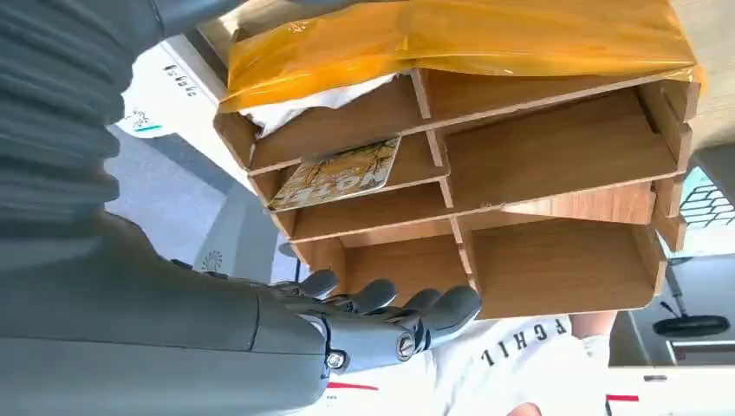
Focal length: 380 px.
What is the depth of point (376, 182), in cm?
13.8
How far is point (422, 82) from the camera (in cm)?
16.0
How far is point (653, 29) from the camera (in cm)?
14.2
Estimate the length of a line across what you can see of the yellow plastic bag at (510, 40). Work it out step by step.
True size ≈ 20.1 cm
Endpoints: (229, 62), (681, 27)
Size in the image = √((681 - 229)² + (62 - 27)²) = 453 px
